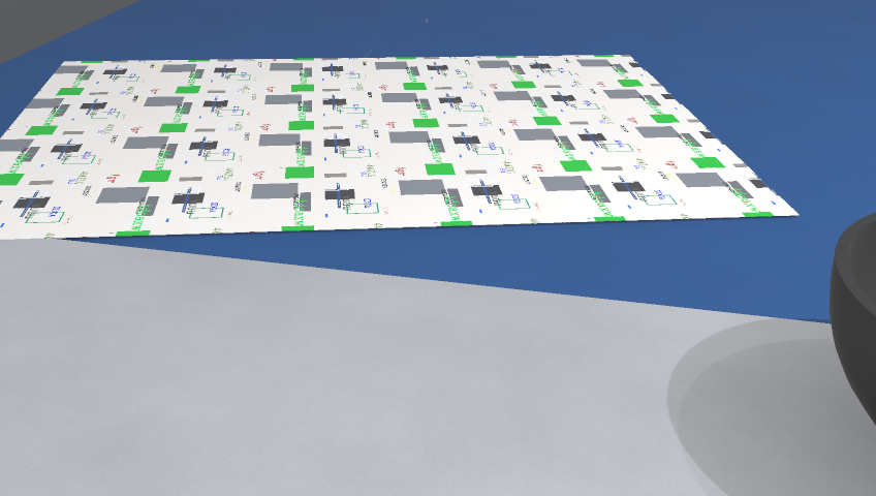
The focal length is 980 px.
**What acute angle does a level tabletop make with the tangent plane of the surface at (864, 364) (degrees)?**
78

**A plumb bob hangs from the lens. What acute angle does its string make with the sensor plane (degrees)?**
26

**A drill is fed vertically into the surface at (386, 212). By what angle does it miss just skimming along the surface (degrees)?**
90

